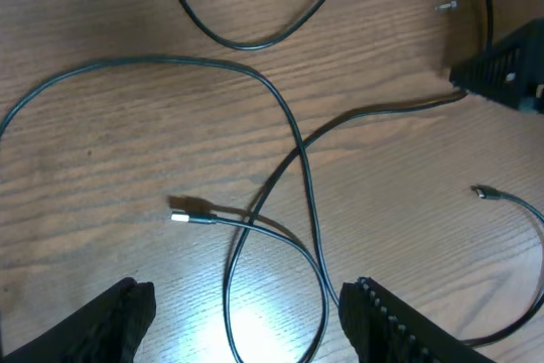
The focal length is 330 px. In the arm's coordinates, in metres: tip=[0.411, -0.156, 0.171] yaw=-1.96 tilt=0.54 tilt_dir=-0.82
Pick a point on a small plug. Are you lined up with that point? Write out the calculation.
Small plug: pixel (486, 192)
Where the gripper would land: (193, 228)
Gap right in the picture ~ 0.298 m
Gap up in the picture ~ 0.033 m
Picture right, in the arm's axes = (cos(yaw), sin(yaw)) = (cos(-1.96), sin(-1.96)) = (-0.379, -0.925)
Picture up, in the arm's axes = (-sin(yaw), cos(yaw)) = (0.925, -0.379)
Move = gap right * picture right + gap up * picture up = 0.298 * (-0.379, -0.925) + 0.033 * (0.925, -0.379) = (-0.082, -0.288) m
Target = tip + move = (0.411, -0.156) + (-0.082, -0.288) = (0.329, -0.444) m
Length of the move = sqrt((-0.082)**2 + (-0.288)**2) = 0.299 m
Lined up (within 0.02 m)? 0.299 >= 0.02, so no
